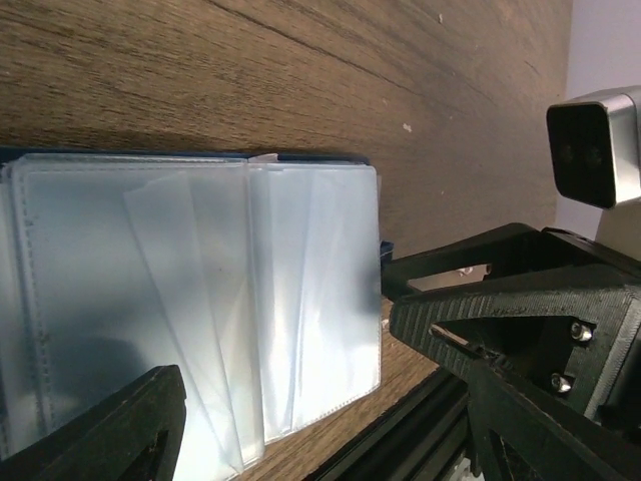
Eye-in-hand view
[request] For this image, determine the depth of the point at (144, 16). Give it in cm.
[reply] 10.0cm
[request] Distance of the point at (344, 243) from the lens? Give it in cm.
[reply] 14.9cm
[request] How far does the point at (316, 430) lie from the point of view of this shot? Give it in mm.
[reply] 172mm
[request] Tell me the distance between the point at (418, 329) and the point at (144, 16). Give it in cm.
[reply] 13.1cm
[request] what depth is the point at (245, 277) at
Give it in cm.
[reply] 11.7cm
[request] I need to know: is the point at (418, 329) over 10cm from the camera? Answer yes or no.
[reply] Yes
